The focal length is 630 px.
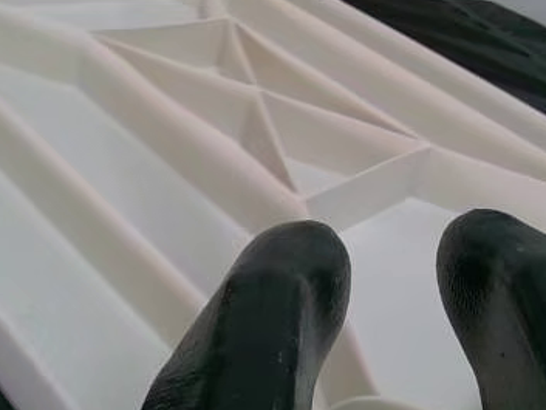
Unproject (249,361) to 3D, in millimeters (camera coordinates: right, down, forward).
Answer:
(-2, 16, 64)

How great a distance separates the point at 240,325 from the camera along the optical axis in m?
0.068

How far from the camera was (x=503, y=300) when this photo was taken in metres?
0.075

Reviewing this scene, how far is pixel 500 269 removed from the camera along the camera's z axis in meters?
0.077

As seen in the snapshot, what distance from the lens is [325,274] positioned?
8.4cm

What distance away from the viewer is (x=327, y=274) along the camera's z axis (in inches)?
3.33

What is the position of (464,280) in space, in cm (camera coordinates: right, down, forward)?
(2.7, 1.1, 8.7)

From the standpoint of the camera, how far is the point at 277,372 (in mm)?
63

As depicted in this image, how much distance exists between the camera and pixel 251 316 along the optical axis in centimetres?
6.9

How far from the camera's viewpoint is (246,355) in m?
0.065

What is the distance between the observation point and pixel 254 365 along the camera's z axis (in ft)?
0.209
